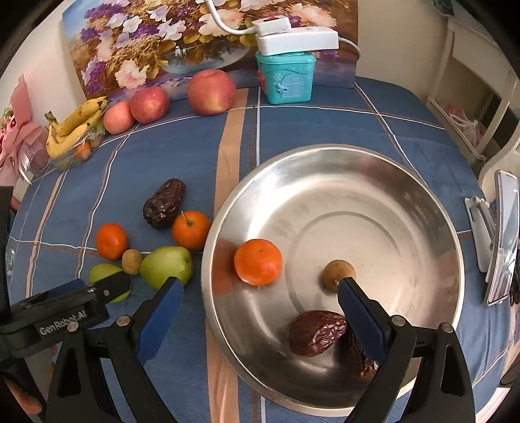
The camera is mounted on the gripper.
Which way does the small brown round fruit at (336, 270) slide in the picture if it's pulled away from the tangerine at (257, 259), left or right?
right
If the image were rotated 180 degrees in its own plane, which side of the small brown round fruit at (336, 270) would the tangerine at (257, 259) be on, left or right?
right
